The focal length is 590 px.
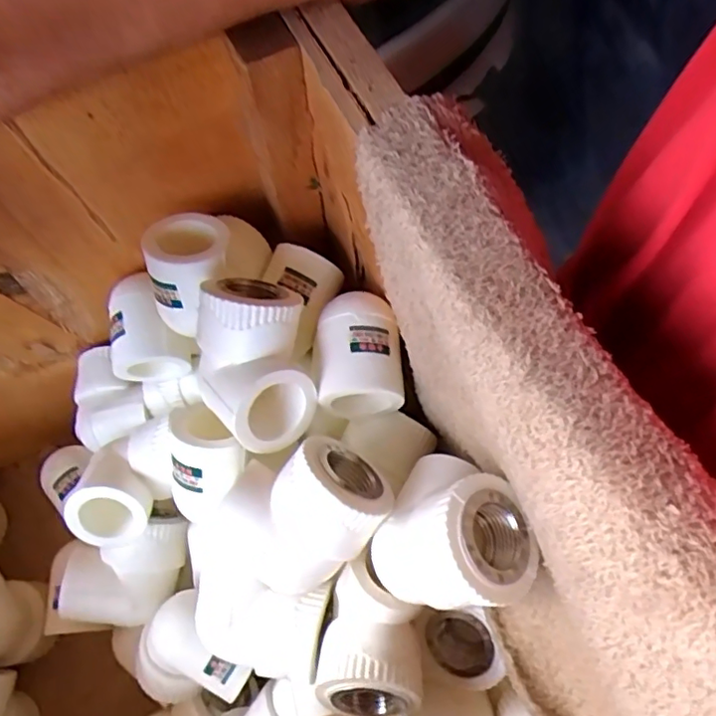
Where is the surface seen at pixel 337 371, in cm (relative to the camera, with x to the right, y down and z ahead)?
(-0.8, 0.5, 22.8)

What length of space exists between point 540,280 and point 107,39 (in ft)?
0.487

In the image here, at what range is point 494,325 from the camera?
15.4 centimetres

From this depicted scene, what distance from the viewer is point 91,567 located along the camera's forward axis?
11.51 inches

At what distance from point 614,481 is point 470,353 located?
47 mm

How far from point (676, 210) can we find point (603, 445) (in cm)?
9.6

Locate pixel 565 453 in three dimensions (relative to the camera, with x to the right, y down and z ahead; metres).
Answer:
(0.050, 0.023, 0.142)

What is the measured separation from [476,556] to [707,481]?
0.068m

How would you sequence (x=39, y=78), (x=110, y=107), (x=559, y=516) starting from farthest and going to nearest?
(x=110, y=107) → (x=39, y=78) → (x=559, y=516)

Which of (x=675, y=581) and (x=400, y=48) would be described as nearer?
(x=675, y=581)

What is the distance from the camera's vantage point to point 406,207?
0.559 ft

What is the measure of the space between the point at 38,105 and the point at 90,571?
0.215 m

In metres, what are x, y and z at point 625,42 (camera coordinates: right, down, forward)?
(0.344, -0.406, 0.757)

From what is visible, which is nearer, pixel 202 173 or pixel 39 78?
pixel 39 78

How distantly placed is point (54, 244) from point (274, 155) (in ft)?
0.339

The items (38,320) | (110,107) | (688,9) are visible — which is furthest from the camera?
(688,9)

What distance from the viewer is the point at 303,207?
0.274 metres

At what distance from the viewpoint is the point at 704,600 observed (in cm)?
12.6

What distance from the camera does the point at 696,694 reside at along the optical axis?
0.133m

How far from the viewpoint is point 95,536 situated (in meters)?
0.270

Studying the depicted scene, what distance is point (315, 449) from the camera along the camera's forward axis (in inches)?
8.53

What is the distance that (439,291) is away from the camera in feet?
0.538

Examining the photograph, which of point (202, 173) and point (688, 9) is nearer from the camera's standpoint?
point (202, 173)
